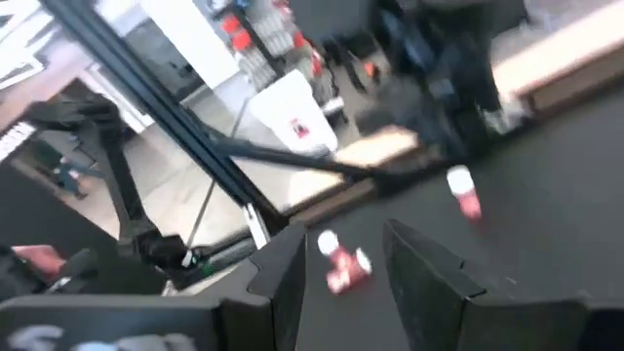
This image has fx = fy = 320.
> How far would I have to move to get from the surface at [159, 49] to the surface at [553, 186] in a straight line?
589.7 centimetres
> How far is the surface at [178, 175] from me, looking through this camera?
391.6 centimetres
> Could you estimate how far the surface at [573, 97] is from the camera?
44.3 centimetres
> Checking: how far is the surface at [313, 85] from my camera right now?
253.3 centimetres
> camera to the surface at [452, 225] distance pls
41.5 centimetres
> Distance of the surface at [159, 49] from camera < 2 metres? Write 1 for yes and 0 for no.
0
